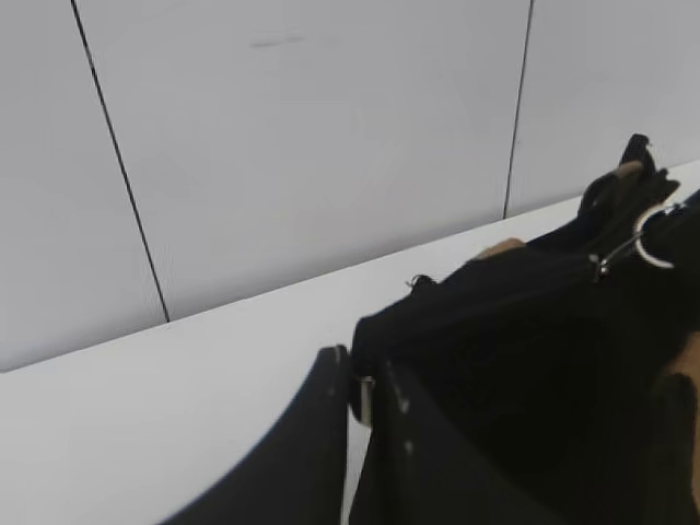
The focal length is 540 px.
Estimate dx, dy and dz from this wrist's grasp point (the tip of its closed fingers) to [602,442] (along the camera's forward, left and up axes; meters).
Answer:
(0.050, -0.077, -0.030)

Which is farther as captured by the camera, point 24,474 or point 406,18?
point 406,18

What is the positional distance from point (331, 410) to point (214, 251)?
16.81 inches

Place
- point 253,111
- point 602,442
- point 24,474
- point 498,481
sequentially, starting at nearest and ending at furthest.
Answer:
point 498,481
point 602,442
point 24,474
point 253,111

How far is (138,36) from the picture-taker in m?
0.390

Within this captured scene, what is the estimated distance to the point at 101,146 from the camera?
0.410 meters

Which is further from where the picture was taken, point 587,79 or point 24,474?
point 587,79

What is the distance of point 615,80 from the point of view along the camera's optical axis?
2.063 feet

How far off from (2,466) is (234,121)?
0.982 ft

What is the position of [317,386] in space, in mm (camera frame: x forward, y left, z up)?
(98, 6, -26)

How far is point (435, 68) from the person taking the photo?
1.693ft

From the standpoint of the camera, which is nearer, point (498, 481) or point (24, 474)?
point (498, 481)

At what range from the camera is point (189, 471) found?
355 mm

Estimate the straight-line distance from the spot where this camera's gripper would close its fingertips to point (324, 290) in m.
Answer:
0.399

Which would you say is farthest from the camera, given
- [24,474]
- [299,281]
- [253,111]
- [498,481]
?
[299,281]

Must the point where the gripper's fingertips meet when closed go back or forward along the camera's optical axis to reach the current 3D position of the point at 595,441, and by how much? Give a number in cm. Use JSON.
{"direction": "forward", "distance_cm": 5.0}

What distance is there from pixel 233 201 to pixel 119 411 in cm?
19.3

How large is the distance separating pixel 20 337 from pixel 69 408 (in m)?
0.089

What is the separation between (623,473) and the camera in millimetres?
170

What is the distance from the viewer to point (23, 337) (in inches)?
17.69

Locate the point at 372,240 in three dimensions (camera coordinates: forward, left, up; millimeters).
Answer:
(580, -24, 5)

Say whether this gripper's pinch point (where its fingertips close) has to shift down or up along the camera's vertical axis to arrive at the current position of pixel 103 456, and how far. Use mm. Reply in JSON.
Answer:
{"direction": "down", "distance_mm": 112}

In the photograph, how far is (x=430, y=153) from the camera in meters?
0.560

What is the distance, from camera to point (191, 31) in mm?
405

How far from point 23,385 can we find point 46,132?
19.8cm

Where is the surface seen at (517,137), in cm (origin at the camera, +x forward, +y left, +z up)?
(60.4, -18.8, 12.0)

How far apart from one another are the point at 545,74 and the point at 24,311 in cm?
54.5
